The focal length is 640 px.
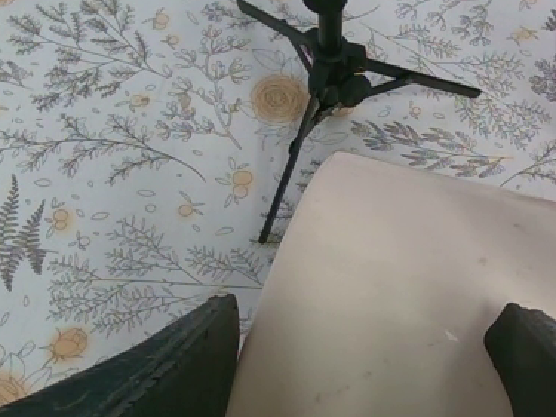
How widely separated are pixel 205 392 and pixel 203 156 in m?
0.34

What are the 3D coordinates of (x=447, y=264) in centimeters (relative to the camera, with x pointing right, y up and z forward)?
(4.3, -1.4, 15.6)

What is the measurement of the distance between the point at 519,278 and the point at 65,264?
12.97 inches

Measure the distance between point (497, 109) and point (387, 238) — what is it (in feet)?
1.06

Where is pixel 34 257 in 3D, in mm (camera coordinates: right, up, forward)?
(-149, -31, 425)

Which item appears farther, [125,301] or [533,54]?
[533,54]

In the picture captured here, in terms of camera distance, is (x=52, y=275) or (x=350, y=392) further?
(x=52, y=275)

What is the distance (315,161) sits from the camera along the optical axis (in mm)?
439

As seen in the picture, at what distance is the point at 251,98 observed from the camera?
1.512 feet

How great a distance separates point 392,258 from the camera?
156mm

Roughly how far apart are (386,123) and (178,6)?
0.18 m

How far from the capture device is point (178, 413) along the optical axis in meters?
0.10

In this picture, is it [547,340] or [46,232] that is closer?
[547,340]

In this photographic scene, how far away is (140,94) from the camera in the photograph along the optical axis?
467mm

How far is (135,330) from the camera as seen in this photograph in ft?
1.32

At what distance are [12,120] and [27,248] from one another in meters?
0.09

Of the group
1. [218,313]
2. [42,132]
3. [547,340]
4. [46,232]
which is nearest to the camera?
[547,340]

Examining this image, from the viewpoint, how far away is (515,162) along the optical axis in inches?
16.92

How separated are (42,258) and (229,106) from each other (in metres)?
0.16

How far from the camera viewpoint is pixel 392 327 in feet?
0.48

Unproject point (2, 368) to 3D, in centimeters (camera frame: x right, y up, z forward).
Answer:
(-15.9, -9.5, 40.0)

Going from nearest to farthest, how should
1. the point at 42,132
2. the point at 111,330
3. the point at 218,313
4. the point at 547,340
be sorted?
the point at 547,340 → the point at 218,313 → the point at 111,330 → the point at 42,132

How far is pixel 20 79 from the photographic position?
1.565 feet
